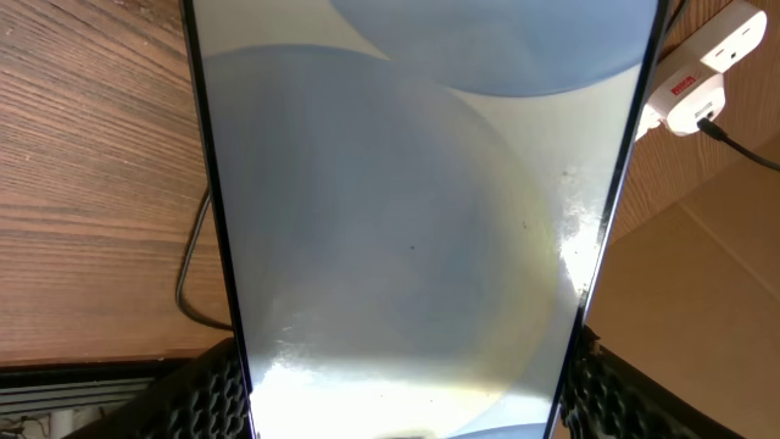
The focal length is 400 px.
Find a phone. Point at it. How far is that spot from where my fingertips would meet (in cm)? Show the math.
Where the fingertips would meet: at (387, 360), depth ≈ 9.5 cm
Phone: at (418, 122), depth ≈ 6.5 cm
Forward = object depth − fingertip depth = 6.5 − 9.5 = -3.0 cm
Right of the fingertips ≈ 0.5 cm
Down from the fingertips ≈ -5.0 cm
Distance = √(forward² + right² + down²) = √((-3.0)² + 0.5² + (-5.0)²) = 5.9 cm
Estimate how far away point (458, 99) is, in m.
0.063
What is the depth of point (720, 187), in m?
0.676
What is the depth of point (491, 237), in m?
0.075
